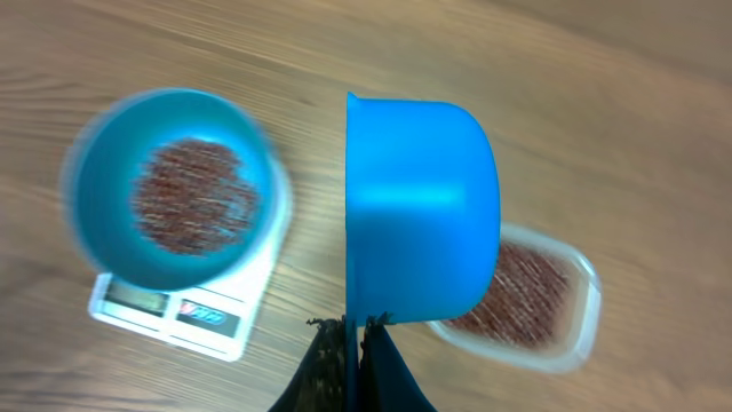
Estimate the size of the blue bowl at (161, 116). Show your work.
True span ≈ 16.5 cm
Edge pixels: (162, 90), (172, 290)
Apparent span = √((172 − 162)² + (290 − 90)²) = 200 px
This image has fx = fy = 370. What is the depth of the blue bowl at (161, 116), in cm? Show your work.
Distance = focal length × true span / apparent span = 370 × 16.5 / 200 = 30.5 cm
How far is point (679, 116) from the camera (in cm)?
44.2
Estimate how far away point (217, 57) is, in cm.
41.8
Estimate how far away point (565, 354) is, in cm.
35.1
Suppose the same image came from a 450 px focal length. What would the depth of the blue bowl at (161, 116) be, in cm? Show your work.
Distance = focal length × true span / apparent span = 450 × 16.5 / 200 = 37.1 cm
